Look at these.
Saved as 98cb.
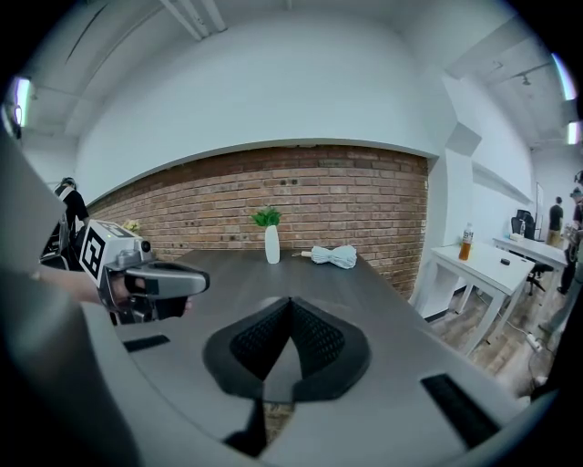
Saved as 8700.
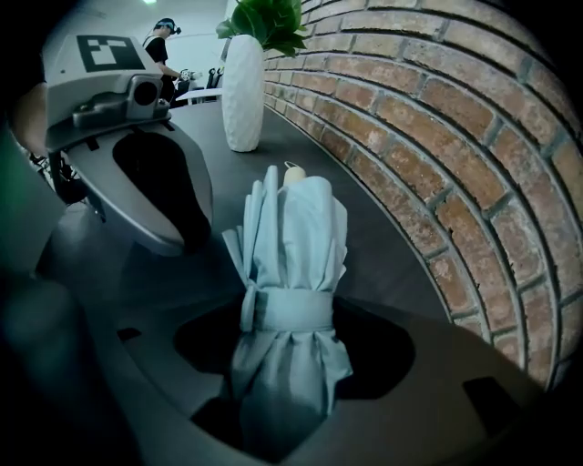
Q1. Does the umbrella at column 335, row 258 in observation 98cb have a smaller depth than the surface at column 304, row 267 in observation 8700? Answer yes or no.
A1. no

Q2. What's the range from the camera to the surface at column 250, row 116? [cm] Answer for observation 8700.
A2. 19 cm

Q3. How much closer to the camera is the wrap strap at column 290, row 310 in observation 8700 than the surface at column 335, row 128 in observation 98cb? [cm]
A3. 59 cm

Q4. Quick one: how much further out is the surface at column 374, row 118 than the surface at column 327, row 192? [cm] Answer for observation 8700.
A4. 9 cm

